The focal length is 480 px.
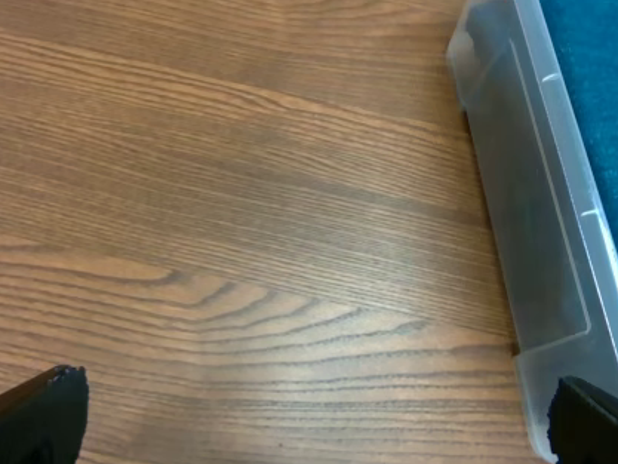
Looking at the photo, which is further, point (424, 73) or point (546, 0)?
point (424, 73)

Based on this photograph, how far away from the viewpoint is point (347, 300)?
34.6cm

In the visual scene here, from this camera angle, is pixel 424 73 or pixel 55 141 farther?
pixel 424 73

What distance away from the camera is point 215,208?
14.00 inches

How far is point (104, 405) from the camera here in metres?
0.307

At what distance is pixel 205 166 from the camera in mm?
365

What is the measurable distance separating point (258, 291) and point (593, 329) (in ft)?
0.674

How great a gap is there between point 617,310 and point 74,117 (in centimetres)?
37.5

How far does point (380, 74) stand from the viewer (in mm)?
410

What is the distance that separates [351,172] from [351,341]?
0.130m

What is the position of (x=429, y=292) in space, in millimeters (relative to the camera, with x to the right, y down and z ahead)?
(88, 45, 354)

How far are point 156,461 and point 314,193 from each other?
0.688 feet

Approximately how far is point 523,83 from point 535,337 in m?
0.163

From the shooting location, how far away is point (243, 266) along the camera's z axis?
0.345m

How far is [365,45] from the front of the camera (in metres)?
0.418

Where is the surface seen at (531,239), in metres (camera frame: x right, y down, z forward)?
(0.144, 0.005, 0.310)

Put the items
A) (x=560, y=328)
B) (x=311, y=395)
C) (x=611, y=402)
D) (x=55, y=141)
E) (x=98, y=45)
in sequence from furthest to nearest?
1. (x=98, y=45)
2. (x=55, y=141)
3. (x=311, y=395)
4. (x=560, y=328)
5. (x=611, y=402)

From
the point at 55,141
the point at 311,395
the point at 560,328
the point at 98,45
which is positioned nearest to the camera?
the point at 560,328

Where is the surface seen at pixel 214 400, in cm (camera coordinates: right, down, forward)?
(-6.1, 11.0, 31.5)

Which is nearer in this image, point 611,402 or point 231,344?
point 611,402

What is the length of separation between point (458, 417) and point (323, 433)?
9.4 cm

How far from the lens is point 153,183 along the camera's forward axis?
0.357 meters

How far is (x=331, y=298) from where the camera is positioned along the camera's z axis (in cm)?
34.5
